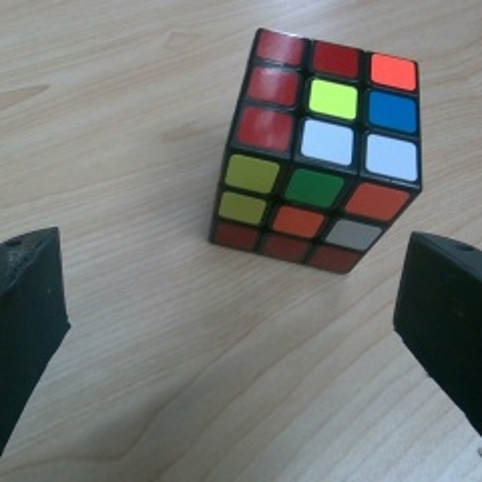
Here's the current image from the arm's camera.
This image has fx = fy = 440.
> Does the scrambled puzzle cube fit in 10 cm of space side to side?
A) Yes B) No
A) Yes
